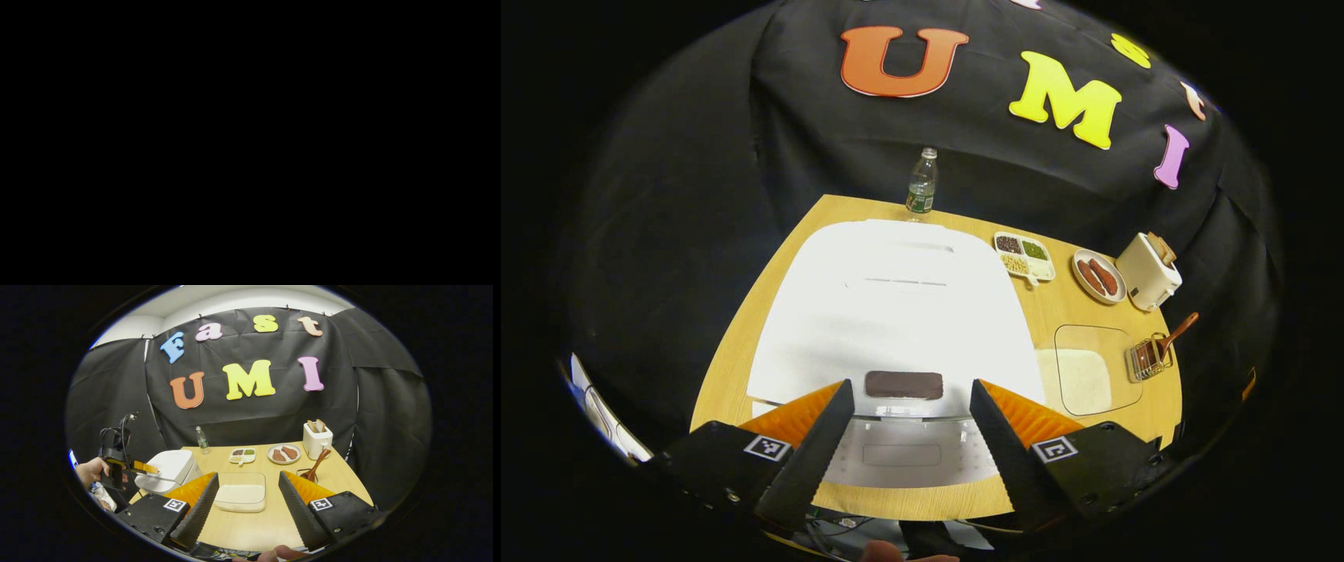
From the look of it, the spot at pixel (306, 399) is 864 mm from the camera.
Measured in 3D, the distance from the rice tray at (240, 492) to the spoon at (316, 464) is 330 mm.
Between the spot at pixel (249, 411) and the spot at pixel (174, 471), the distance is 708 mm.
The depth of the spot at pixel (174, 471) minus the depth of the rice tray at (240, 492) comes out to -85 mm.
